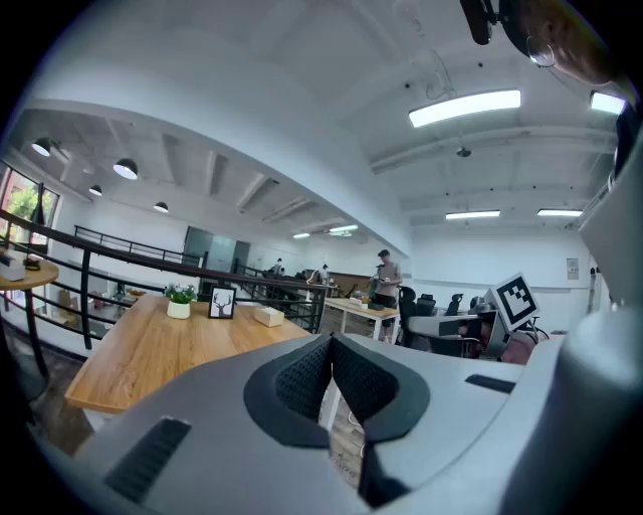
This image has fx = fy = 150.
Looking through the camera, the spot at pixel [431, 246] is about 4.4 m away.
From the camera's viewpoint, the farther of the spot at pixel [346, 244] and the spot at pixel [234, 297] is the spot at pixel [346, 244].
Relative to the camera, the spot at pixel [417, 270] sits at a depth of 4.6 m.
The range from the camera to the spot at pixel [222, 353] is 0.5 m.
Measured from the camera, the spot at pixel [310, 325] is 2.1 m away.
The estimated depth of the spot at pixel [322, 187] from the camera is 2.0 m.
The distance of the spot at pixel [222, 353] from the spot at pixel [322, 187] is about 2.1 m.
